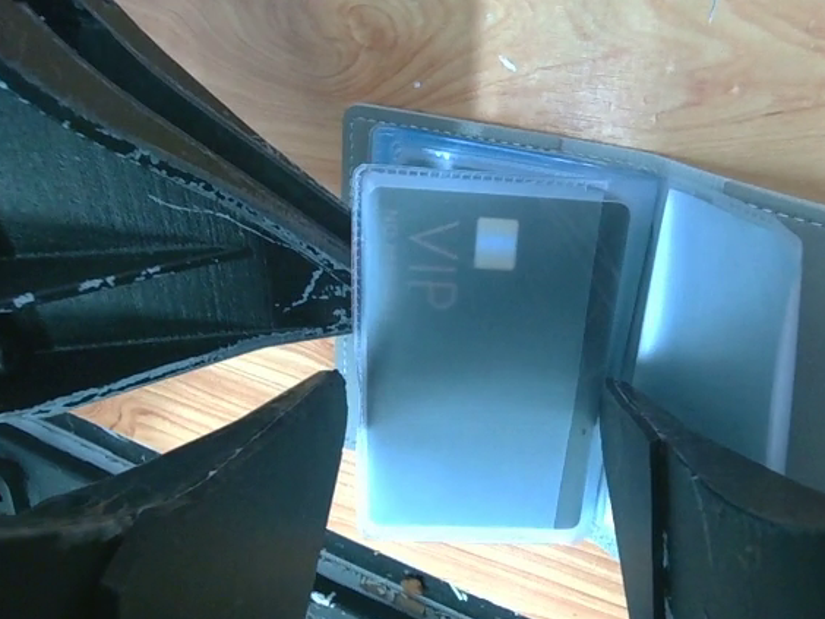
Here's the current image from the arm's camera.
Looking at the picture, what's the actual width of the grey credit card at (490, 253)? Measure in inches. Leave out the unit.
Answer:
2.2
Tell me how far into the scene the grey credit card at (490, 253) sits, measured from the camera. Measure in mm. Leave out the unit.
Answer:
131
